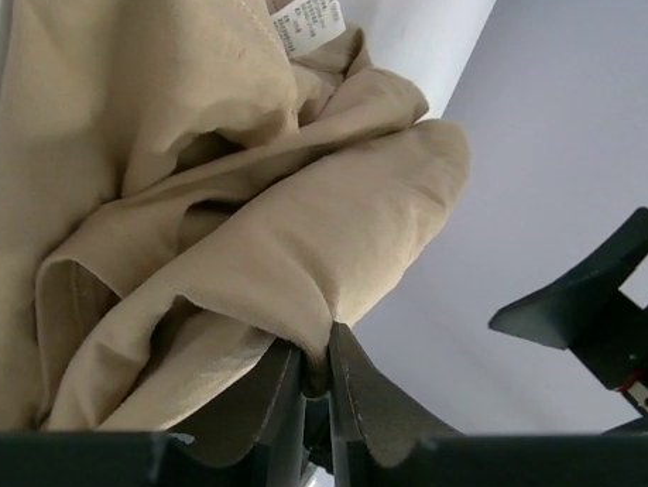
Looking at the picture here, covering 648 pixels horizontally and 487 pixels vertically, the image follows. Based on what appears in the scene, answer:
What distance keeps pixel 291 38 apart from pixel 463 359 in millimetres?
774

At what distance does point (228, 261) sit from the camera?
0.478ft

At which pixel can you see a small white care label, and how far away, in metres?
[315,16], 0.217 metres

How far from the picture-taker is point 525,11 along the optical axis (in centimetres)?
65.1

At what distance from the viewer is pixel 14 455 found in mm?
32

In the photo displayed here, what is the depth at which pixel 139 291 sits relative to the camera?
13.4cm

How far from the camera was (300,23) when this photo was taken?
0.210m

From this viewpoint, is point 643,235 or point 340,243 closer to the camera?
point 340,243

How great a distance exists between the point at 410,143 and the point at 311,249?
0.387 ft

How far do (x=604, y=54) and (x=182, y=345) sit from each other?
0.656 meters

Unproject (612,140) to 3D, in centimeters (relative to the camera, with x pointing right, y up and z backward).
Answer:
(34.4, 12.3, -66.5)

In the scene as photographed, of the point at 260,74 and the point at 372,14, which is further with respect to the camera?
the point at 372,14

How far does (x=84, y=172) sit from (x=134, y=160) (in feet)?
0.048

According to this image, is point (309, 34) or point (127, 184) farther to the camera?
point (309, 34)

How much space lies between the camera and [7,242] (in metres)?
0.135

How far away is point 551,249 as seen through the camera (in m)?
0.753

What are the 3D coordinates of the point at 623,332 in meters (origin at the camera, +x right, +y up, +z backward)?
(0.186, -0.055, -0.341)

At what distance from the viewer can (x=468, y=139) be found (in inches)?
29.31
